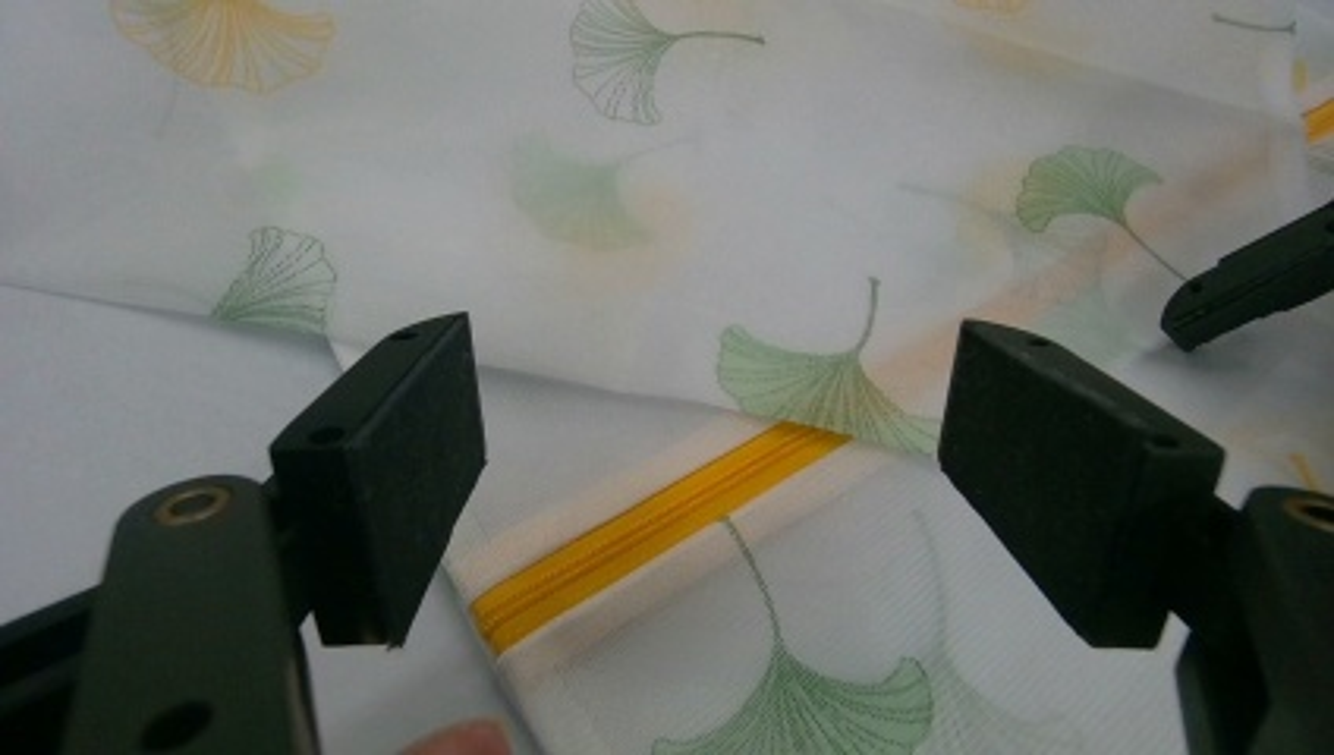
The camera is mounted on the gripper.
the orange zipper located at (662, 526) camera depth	14 centimetres
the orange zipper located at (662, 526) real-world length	8 centimetres
